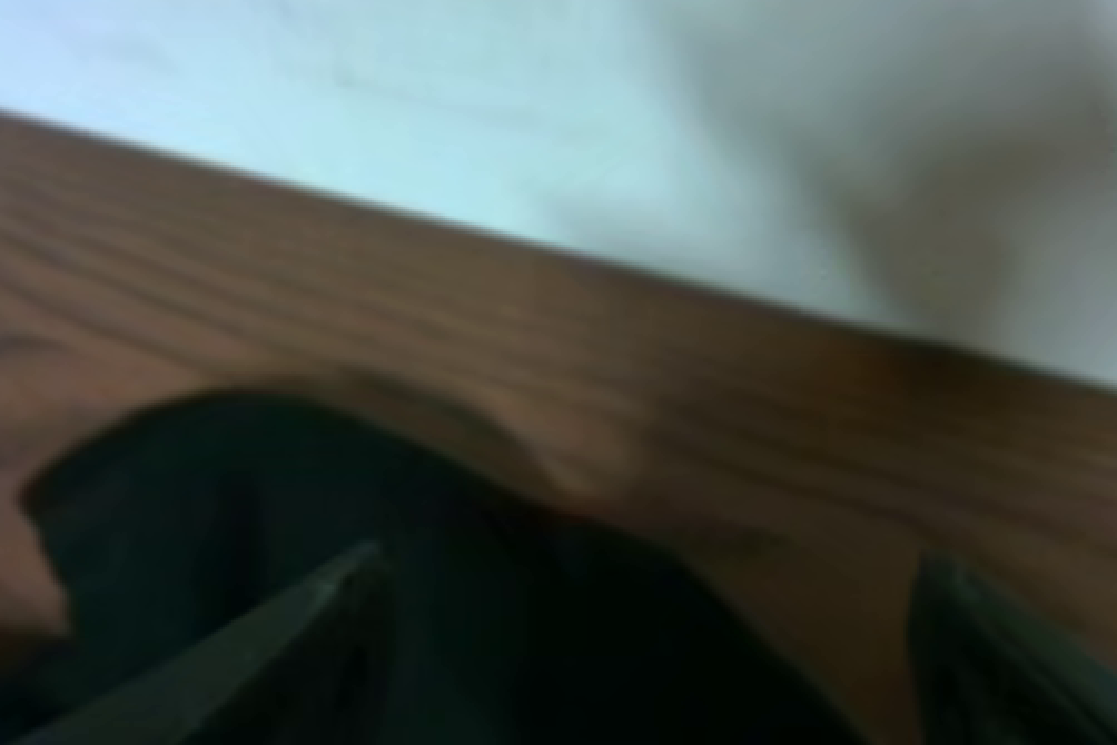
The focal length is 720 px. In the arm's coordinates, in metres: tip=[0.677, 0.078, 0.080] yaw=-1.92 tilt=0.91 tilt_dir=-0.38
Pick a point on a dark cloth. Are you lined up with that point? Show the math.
Dark cloth: pixel (566, 641)
Where the gripper would land if lowered vertically: (641, 651)
Gap right in the image: about -0.017 m
Gap up in the image: about 0.002 m
Image right, in the arm's axes = (cos(yaw), sin(yaw)) = (cos(-1.92), sin(-1.92)) = (-0.342, -0.940)
Image up, in the arm's axes = (-sin(yaw), cos(yaw)) = (0.940, -0.342)
Move = gap right * image right + gap up * image up = -0.017 * (-0.342, -0.940) + 0.002 * (0.940, -0.342) = (0.008, 0.015) m
Goal = tip + move = (0.677, 0.078) + (0.008, 0.015) = (0.685, 0.093) m
Length of the move = sqrt(0.008^2 + 0.015^2) = 0.017 m
Lined up (within 0.02 m)? 0.017 < 0.02, so yes
